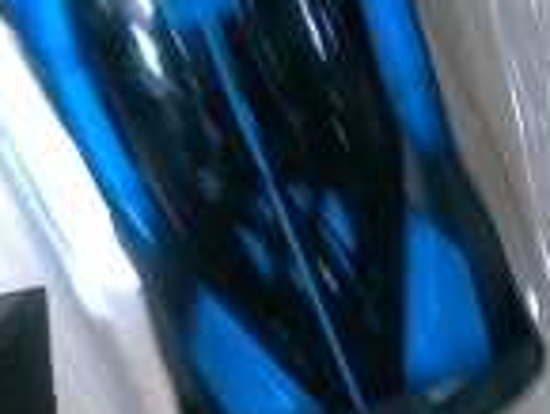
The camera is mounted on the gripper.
Give me the range from the camera to point 275,313. [centimetres] Format: JSON

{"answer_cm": 14.8}

Depth comparison between the blue toy car located at 275,134 and point 468,47: which is farther? Format: JSON

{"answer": "point 468,47"}

Tell me the distance from the viewpoint to point 312,305. [centimetres] Format: JSON

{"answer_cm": 14.7}

Quick one: depth of point 104,252? [centimetres] Format: JSON

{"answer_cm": 17.6}

Let me know whether point 229,32 is farther from the camera than 33 cm. Format: JSON

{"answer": false}

